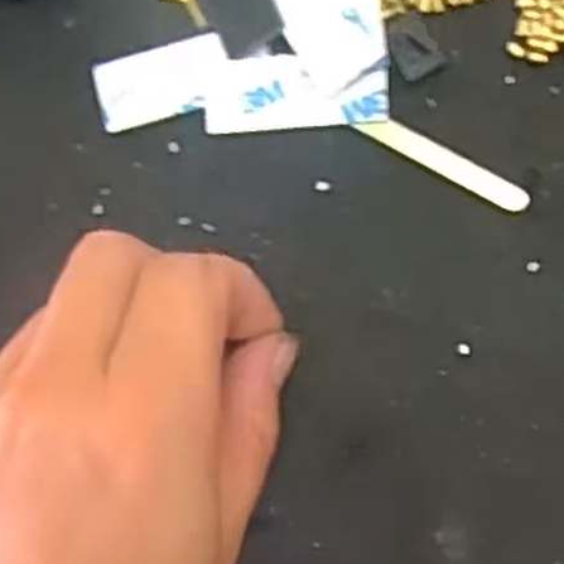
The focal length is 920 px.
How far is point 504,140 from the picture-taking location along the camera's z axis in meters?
0.259

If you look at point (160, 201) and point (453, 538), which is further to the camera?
point (160, 201)

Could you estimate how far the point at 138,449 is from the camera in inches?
7.64

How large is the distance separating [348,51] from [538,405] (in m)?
0.111

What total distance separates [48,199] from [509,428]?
0.150 m

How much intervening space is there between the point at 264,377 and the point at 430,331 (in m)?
0.050

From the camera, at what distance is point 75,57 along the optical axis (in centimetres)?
28.6

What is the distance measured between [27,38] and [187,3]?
50 mm

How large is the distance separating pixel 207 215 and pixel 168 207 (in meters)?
0.012

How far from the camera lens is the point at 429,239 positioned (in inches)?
10.21

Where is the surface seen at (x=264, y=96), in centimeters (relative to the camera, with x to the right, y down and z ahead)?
(-0.4, -5.1, 27.0)

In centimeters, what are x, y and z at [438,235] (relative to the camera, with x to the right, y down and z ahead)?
(4.4, -1.3, 25.9)

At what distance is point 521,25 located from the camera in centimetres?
25.9

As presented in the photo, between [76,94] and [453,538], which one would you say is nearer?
[453,538]

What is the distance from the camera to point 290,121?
270 millimetres

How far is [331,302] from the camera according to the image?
10.31 inches

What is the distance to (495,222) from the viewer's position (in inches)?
10.09

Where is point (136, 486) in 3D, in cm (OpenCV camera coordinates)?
(-3.0, 4.3, 19.2)

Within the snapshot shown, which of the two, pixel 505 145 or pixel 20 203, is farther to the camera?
pixel 20 203

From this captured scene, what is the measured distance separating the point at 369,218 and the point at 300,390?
0.052 meters

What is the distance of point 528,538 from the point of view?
0.246 m
